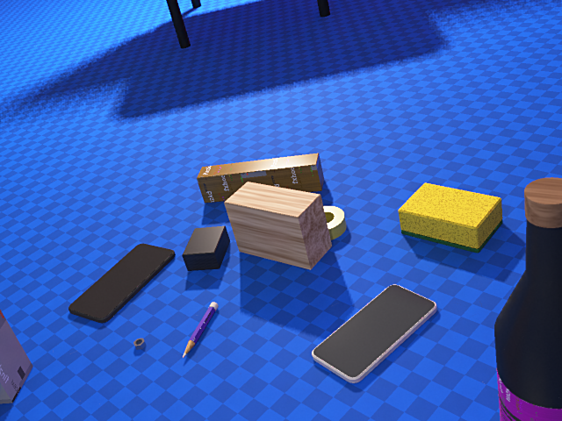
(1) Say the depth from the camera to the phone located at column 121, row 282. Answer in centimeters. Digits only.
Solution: 95
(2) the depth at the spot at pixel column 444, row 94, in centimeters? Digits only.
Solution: 124
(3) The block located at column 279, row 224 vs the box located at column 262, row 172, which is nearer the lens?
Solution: block
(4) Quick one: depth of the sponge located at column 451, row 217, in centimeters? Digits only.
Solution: 85
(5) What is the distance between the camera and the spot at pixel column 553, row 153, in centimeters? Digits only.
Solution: 100
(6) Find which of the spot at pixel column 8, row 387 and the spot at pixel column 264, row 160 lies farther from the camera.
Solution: spot at pixel column 264, row 160
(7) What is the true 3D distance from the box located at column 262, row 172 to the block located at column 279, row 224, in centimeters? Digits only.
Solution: 19
